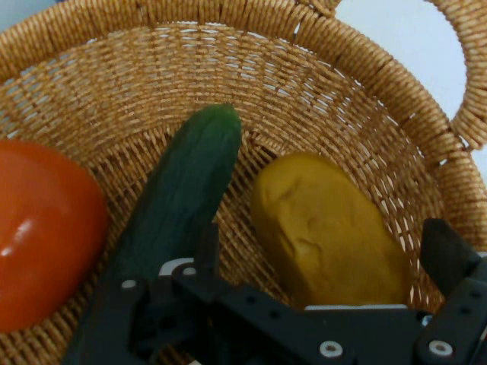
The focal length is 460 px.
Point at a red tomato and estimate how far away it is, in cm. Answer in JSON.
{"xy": [42, 229], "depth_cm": 19.3}
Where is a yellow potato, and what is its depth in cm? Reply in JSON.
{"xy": [327, 229], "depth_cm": 19.8}
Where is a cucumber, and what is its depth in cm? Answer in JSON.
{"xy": [183, 191], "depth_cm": 22.5}
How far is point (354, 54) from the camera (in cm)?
22.2
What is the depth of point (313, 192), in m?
0.205
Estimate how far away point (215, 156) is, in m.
0.235
